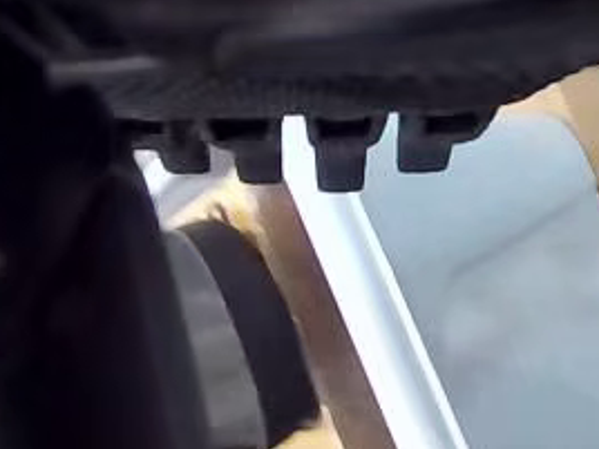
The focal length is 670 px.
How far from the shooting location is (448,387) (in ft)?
1.094

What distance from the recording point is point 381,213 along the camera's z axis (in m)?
0.330

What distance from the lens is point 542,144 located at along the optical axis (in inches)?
18.79

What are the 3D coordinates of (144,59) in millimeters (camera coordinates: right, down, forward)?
(-14, -15, 61)

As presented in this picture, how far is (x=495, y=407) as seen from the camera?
35.9cm

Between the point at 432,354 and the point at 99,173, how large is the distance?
292 mm

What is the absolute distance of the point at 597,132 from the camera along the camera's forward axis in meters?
0.539

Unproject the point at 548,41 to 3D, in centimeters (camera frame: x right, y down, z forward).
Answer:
(2.2, -1.6, 6.2)

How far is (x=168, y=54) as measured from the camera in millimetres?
61

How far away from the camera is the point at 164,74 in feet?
0.213

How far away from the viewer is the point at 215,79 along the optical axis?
0.068m

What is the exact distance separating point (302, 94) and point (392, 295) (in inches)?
10.16

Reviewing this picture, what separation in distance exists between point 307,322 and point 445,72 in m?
0.292

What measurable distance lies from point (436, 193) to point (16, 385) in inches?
13.23

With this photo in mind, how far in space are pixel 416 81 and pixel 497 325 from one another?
0.328 m

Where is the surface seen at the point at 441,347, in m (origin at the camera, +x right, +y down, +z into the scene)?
(0.069, 0.061, 0.340)

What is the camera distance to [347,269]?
1.060ft
